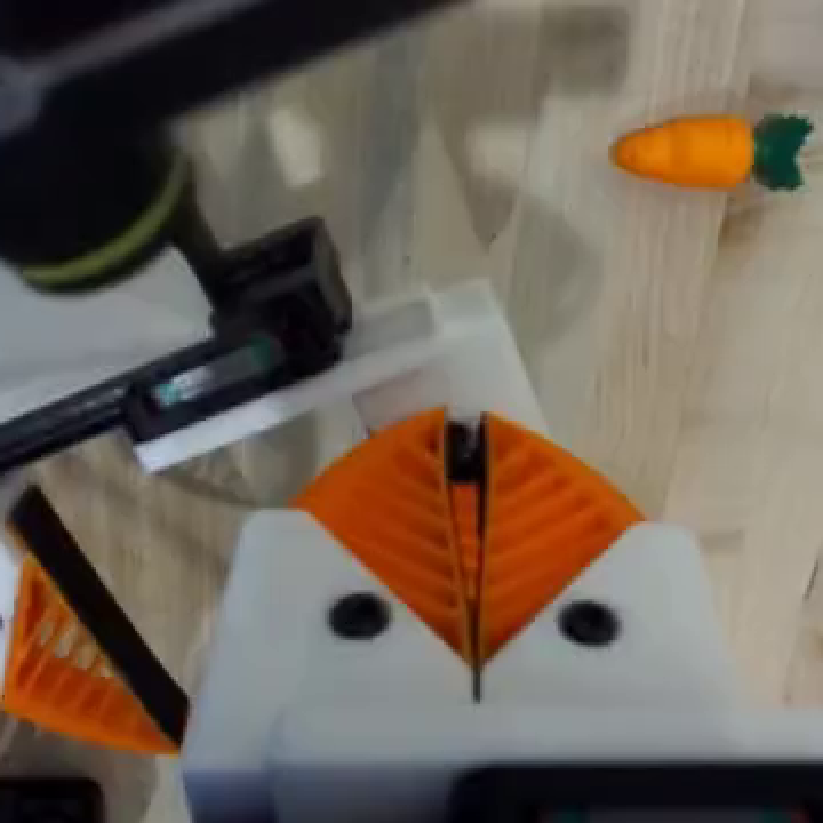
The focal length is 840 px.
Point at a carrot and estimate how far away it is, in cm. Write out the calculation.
Position in the image: (700, 152)
Opposite edges: (613, 152), (796, 152)
Size in the image = 796 − 613 = 183 px
True size ≈ 7.2 cm
Depth = focal length × true size ÷ size in the image = 840 × 7.2 ÷ 183 = 33.0 cm
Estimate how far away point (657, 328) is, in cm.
38.7
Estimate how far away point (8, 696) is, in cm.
22.4
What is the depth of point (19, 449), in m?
0.18
